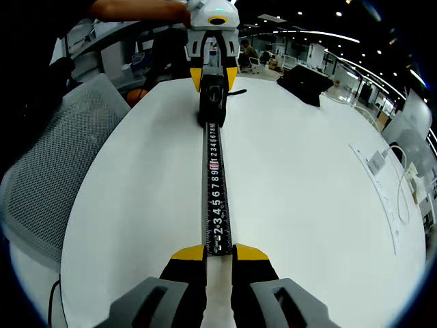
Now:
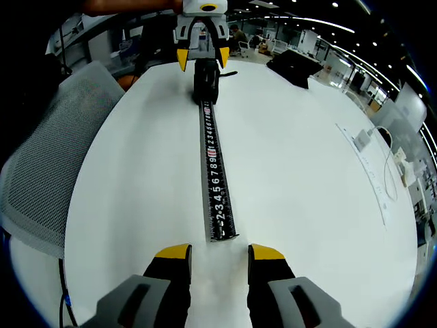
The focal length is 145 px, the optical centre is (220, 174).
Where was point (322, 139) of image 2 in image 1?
[334, 161]
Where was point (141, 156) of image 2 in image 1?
[142, 179]
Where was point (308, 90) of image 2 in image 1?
[320, 108]
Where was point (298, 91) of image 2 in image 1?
[309, 109]
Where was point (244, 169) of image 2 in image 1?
[249, 199]
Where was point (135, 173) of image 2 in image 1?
[135, 197]
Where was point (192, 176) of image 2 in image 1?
[193, 205]
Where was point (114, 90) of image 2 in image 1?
[119, 105]
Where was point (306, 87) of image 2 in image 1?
[317, 105]
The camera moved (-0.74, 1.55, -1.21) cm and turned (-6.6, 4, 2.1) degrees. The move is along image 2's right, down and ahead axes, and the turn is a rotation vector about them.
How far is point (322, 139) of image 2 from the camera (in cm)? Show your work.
Same point in image 1: (334, 161)
Lens distortion: too large to triangulate
Depth by eye ≈ 23.9 cm
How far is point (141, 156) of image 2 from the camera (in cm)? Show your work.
Same point in image 1: (142, 179)
Lens distortion: too large to triangulate
Depth by eye ≈ 18.2 cm
